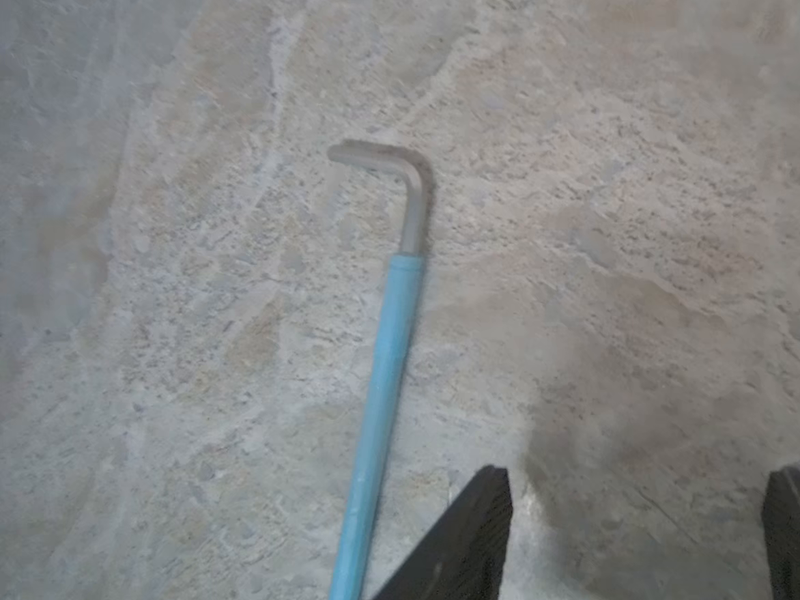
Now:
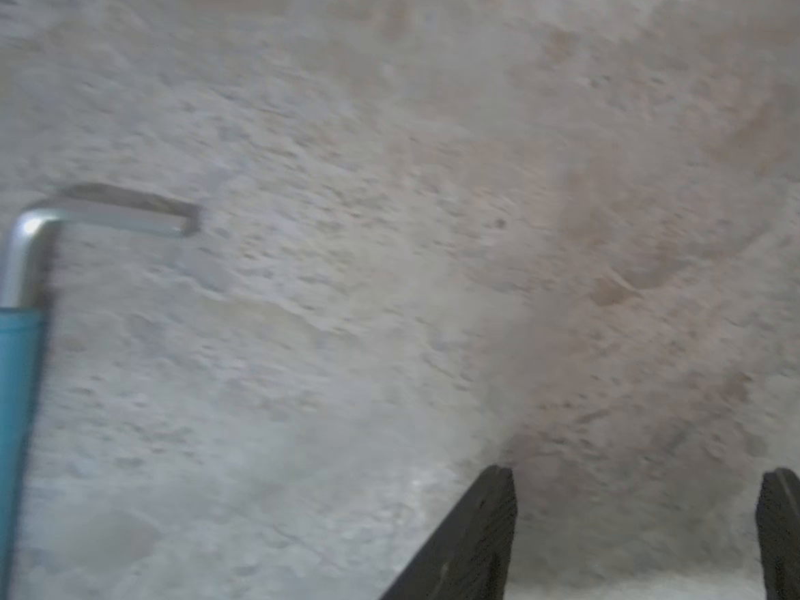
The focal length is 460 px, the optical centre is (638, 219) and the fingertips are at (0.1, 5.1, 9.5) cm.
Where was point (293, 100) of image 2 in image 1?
[679, 101]
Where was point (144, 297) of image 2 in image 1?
[549, 268]
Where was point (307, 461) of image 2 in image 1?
[670, 431]
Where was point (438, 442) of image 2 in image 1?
[795, 432]
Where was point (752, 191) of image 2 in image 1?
out of view
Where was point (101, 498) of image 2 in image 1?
[503, 435]
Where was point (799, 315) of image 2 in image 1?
out of view
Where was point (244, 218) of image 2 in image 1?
[631, 204]
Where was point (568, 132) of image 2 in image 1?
out of view
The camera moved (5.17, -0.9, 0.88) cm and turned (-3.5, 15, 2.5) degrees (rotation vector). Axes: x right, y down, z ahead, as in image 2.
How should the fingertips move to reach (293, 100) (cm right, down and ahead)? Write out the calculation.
In image 1: (679, 101)
Lens distortion: small
Without the rotation = (679, 101) rotated by (3.5, -15, -2.5) degrees = (551, 70)
Shift in x = 551 - 293 = 258 px
Pixels from centre = 551 - 638 = -87 px
Depth = (focal length * move right - pixels from centre * move ahead) / shift = (460 * 5.17 - (-87) * 0.88) / 258 = (2378.2 - (-76.56)) / 258 = 2454.76 / 258 = 9.5 cm
Right of the camera: about -7.1 cm
Down from the camera: about -2.3 cm
From the fingertips = (right, down, depth) - fingertips = (-7.1, -2.3, 9.5) - (0.1, 5.1, 9.5) = (-7.2, -7.4, 0.0) cm
Between the fingers? no
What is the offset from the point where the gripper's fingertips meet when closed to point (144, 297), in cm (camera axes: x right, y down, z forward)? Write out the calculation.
In image 1: (549, 268)
Lens distortion: small
Without the rotation = (549, 268) rotated by (3.5, -15, -2.5) degrees = (417, 250)
Shift in x = 417 - 144 = 273 px
Pixels from centre = 417 - 638 = -221 px
Depth = (focal length * move right - pixels from centre * move ahead) / shift = (460 * 5.17 - (-221) * 0.88) / 273 = (2378.2 - (-194.48)) / 273 = 2572.68 / 273 = 9.4 cm
Right of the camera = (x - centre x) * depth / focal length = (144 - 638) * 9.4 / 460 = -10.1 cm
Down from the camera = (y - centre y) * depth / focal length = (297 - 219) * 9.4 / 460 = 1.6 cm
From the fingertips = (right, down, depth) - fingertips = (-10.1, 1.6, 9.4) - (0.1, 5.1, 9.5) = (-10.2, -3.5, -0.1) cm
Between the fingers? no
